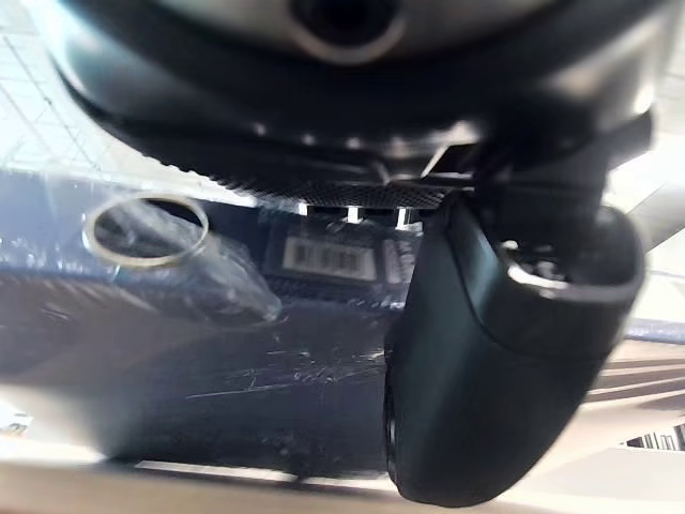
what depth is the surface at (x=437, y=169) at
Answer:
5.6 cm
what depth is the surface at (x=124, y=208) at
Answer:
8.6 cm
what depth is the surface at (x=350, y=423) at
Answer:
13.5 cm
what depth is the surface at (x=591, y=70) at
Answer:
3.8 cm
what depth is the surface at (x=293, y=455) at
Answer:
16.3 cm
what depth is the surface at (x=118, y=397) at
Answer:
12.9 cm
